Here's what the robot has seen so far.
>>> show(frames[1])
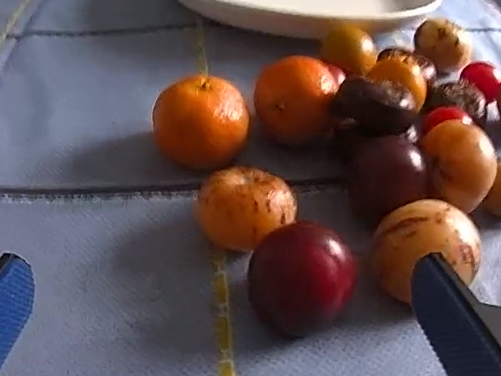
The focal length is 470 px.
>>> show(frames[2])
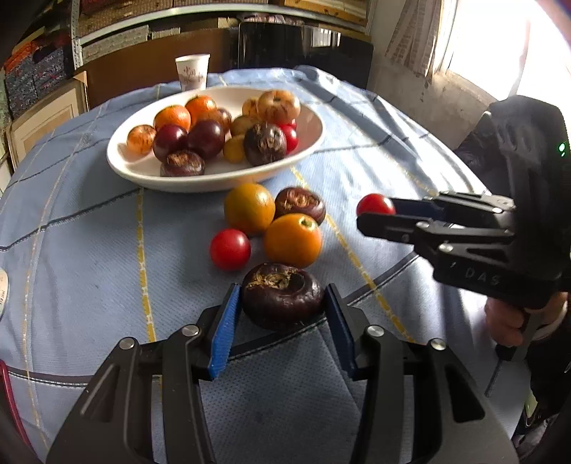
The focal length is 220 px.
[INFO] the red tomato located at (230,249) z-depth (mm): 134
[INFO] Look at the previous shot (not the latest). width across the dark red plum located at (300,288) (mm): 39
